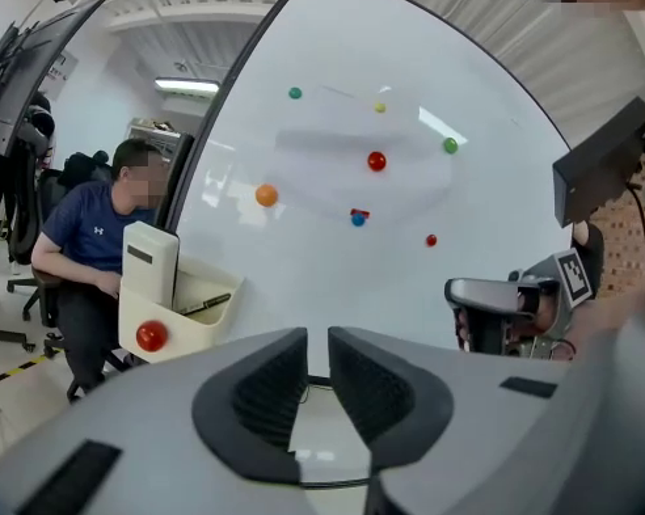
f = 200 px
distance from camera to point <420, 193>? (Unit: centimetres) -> 30.5
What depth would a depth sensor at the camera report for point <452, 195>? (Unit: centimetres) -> 31.8
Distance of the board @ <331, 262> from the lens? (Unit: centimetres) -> 30.7
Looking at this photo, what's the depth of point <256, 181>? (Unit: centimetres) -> 27.4
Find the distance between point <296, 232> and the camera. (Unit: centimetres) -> 29.5
